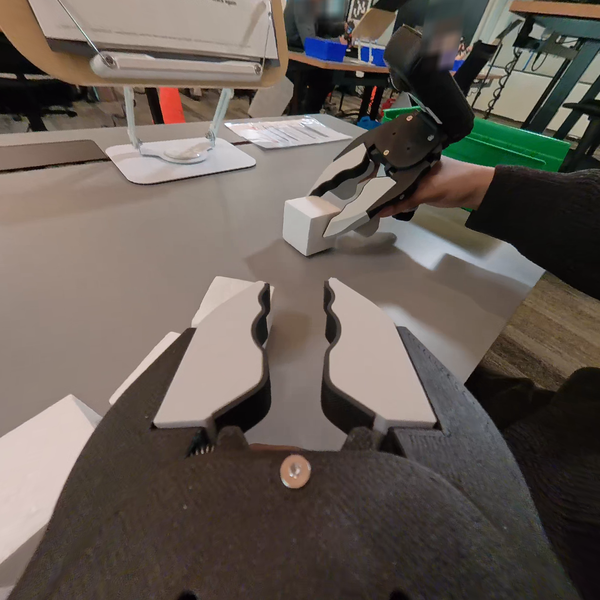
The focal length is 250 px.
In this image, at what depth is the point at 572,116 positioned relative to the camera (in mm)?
1794

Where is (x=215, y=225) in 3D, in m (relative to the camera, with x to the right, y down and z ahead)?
(-0.112, -0.099, 0.334)

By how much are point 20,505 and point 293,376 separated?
0.149 meters

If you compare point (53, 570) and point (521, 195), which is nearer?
point (53, 570)

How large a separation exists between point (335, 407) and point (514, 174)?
0.346m

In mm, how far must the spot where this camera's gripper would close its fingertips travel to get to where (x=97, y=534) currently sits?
118

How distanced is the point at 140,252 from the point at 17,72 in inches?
70.17

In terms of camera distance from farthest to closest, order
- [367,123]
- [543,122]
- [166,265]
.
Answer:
[367,123] > [543,122] > [166,265]

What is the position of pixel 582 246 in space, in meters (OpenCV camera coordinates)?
(0.292, -0.055, 0.260)

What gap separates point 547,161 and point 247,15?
571 millimetres

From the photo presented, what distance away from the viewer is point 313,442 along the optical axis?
0.173 meters

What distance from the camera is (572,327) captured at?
51.67 inches

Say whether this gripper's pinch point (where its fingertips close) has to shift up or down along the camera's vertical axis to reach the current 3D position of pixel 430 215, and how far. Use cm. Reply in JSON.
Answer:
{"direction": "up", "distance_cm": 13.5}

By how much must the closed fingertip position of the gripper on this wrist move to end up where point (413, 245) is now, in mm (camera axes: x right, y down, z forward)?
(163, -68, 214)

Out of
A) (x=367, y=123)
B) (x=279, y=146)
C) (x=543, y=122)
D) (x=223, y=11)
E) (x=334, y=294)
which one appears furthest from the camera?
(x=367, y=123)

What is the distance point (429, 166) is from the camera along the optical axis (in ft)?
0.814

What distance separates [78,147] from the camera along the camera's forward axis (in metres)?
0.445

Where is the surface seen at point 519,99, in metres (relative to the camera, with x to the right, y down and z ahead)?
(4.068, -3.720, 4.672)

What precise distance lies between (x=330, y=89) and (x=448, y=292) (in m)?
2.912

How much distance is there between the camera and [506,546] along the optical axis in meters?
0.041

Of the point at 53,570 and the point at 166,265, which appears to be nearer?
the point at 53,570

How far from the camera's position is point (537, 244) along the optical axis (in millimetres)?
285

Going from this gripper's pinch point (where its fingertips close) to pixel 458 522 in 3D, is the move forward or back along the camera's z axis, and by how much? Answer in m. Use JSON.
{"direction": "back", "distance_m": 0.101}

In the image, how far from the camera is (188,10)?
1.010 feet

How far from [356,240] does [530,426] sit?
0.261m

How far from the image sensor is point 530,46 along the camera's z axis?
52.13 inches

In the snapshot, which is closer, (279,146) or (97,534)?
(97,534)
